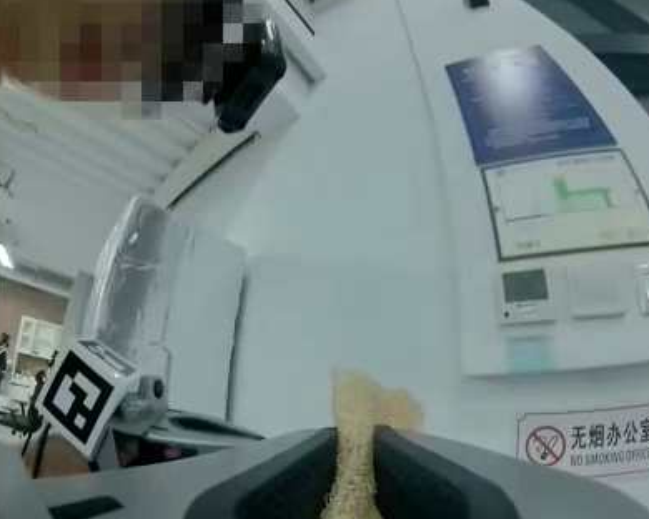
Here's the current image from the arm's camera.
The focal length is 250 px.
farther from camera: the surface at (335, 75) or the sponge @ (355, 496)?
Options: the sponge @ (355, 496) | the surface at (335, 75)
the surface at (335, 75)

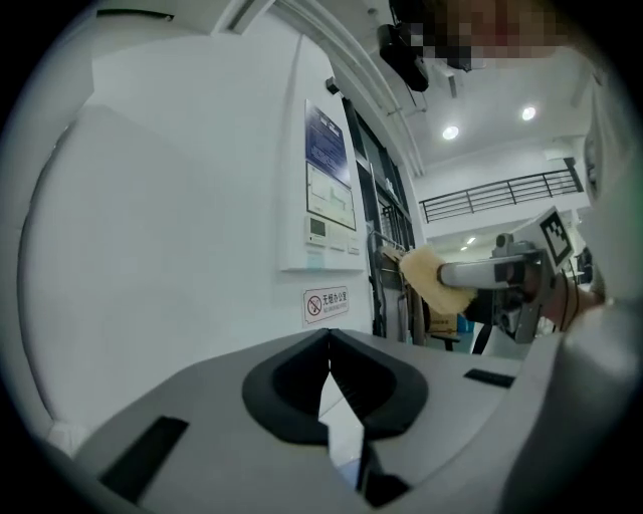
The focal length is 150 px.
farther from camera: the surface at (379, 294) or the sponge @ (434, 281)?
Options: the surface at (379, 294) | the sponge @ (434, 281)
the surface at (379, 294)

